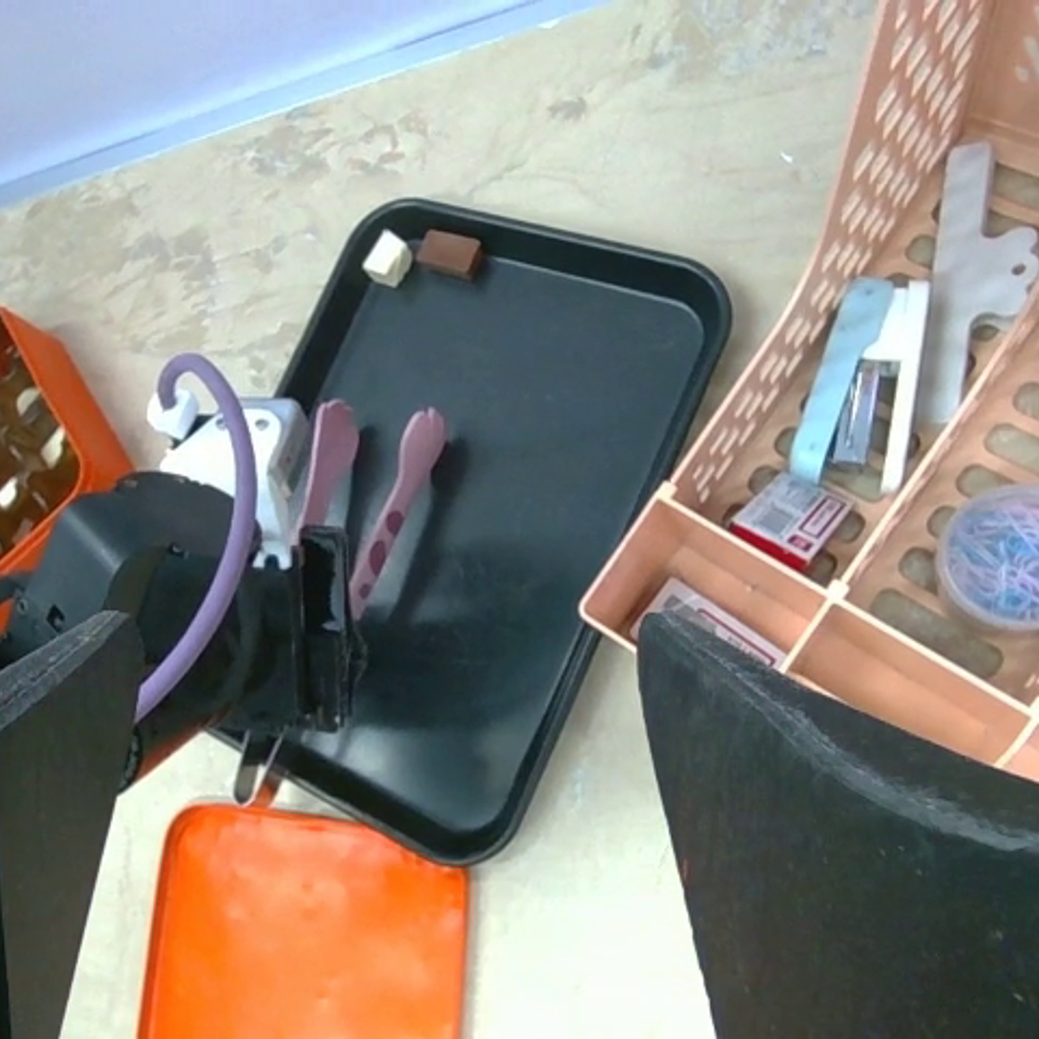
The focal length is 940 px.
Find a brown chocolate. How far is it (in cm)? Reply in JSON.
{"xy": [444, 254], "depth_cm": 56.4}
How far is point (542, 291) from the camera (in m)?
0.553
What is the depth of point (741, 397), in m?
0.422
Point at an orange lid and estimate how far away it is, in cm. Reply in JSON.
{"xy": [312, 921], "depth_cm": 51.2}
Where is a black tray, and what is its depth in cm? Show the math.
Pixel: (559, 356)
Endpoints: (319, 793), (559, 232)
Apparent size = √((559 - 319)² + (793 - 232)²) = 610 px
True size ≈ 34.2 cm
Distance = focal length × true size / apparent size = 940 × 34.2 / 610 = 52.7 cm
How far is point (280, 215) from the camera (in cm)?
64.3
